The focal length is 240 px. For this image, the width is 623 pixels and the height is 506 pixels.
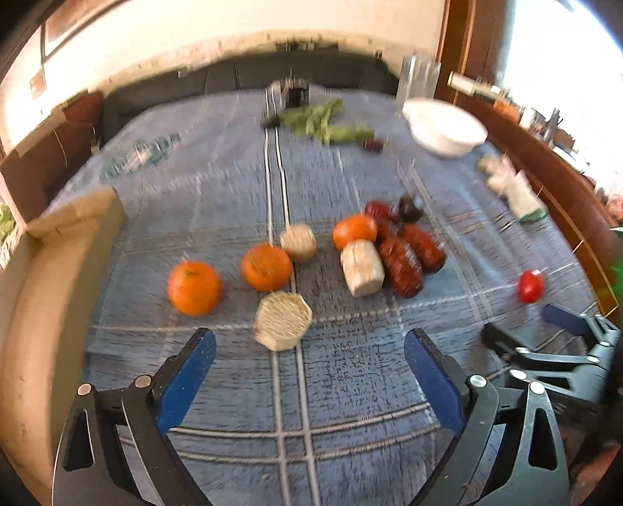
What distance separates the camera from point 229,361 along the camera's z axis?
5.10 inches

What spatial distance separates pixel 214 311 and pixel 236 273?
34 mm

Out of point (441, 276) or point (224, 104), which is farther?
point (224, 104)

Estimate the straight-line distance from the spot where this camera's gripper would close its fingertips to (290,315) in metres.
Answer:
0.01

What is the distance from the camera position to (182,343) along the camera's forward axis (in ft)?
0.44

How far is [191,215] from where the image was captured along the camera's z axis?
0.683 feet

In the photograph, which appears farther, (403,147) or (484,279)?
(403,147)

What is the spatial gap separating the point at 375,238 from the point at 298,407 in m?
0.13

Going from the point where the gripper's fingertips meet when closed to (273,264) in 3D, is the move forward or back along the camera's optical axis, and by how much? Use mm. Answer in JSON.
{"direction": "forward", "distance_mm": 19}

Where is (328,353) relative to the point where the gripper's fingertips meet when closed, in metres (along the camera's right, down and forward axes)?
(0.011, 0.020, 0.006)

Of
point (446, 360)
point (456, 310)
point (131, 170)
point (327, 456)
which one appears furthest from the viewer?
point (131, 170)

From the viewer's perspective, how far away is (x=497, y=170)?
0.28 m

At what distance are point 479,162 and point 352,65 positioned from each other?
1.07 meters

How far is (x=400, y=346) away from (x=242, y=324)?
103mm

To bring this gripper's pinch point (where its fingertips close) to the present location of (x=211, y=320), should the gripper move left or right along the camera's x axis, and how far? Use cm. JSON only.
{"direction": "left", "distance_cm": 6.6}

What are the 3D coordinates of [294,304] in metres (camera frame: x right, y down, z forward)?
(-0.009, 0.024, 0.136)

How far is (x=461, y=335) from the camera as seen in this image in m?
0.14

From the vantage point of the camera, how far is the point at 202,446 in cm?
9.5

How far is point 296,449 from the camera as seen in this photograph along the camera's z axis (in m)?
0.10

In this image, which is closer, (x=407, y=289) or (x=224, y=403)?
(x=224, y=403)

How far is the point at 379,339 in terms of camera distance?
5.61 inches

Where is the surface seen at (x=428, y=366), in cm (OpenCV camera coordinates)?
(4.8, 4.2, 8.2)

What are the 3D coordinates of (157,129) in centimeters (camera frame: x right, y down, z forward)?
(-32.3, -28.1, 37.4)

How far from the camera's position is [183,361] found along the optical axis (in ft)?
0.26

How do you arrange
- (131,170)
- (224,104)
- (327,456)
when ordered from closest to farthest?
(327,456) < (131,170) < (224,104)

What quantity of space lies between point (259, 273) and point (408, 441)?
0.455ft
